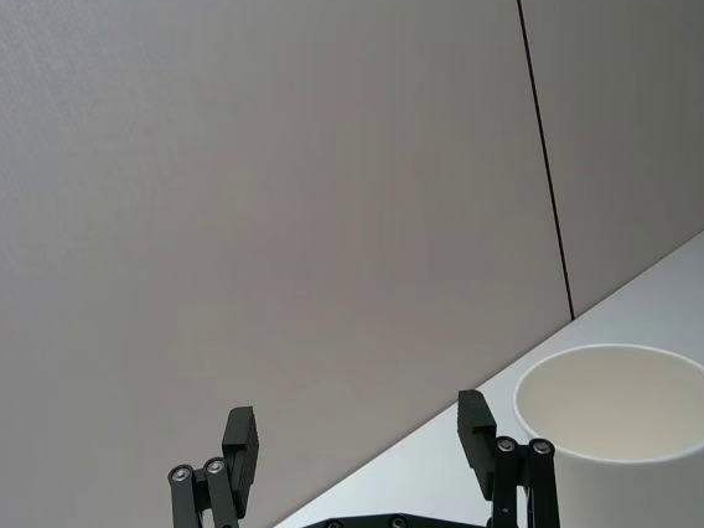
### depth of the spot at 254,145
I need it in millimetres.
314 millimeters

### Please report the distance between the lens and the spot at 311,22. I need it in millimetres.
321 millimeters

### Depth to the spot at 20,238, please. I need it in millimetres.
257 millimeters

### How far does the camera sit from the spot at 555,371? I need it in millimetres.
265 millimeters

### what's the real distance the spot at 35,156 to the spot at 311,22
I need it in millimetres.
189 millimeters

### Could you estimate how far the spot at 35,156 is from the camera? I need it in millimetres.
255 millimeters

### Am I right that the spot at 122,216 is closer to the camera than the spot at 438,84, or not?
Yes

